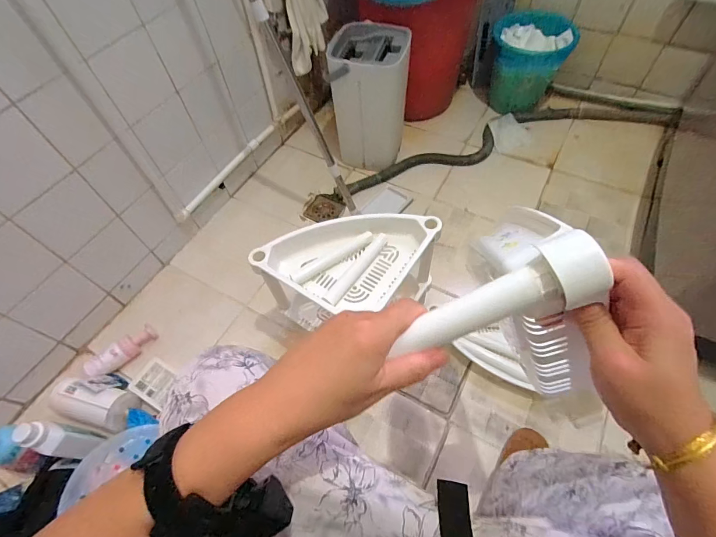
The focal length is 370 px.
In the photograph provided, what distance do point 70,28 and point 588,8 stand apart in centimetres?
158.3

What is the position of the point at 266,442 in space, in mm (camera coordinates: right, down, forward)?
(-57, 108, 227)

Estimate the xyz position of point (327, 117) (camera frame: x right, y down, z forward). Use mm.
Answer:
(-121, -602, 1457)

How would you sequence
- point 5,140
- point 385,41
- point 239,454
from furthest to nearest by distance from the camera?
point 385,41, point 5,140, point 239,454

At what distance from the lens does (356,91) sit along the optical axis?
106.2 centimetres

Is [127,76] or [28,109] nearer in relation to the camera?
[28,109]

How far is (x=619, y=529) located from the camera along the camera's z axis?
0.346 meters

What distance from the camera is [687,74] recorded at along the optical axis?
130.7 centimetres

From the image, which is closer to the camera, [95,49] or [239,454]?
[239,454]

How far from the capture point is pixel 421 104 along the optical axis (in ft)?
4.823

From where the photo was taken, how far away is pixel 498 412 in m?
0.858

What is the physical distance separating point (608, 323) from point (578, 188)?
3.900ft

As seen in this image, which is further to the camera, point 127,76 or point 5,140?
point 127,76

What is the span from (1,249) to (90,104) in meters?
0.351

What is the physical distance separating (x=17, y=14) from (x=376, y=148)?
0.888 meters

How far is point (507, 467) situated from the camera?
0.722 meters

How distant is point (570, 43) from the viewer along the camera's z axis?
4.141 ft

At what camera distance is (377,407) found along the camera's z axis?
0.875m

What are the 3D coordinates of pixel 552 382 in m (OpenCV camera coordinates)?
(0.188, 0.111, 0.353)

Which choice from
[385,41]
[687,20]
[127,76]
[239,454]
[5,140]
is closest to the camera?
[239,454]

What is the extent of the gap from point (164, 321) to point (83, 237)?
0.968 feet

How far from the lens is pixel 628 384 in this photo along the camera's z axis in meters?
0.227

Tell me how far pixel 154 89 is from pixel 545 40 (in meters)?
1.270
